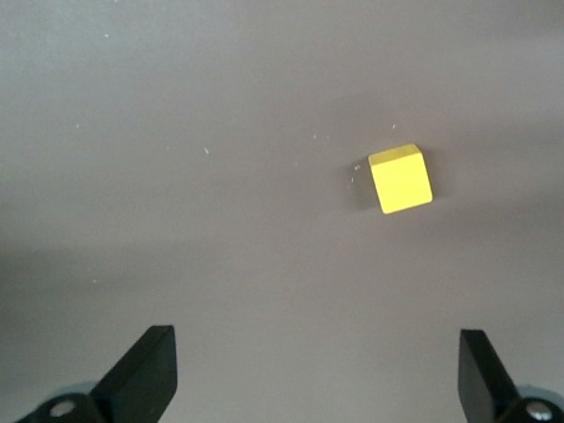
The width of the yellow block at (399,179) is 50mm.
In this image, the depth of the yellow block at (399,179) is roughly 450mm.
